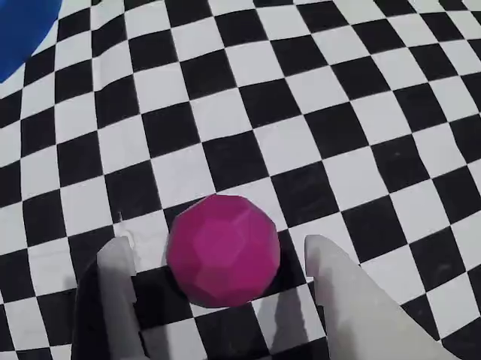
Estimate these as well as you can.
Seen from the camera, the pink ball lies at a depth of 0.106 meters.
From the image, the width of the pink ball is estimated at 0.033 meters.
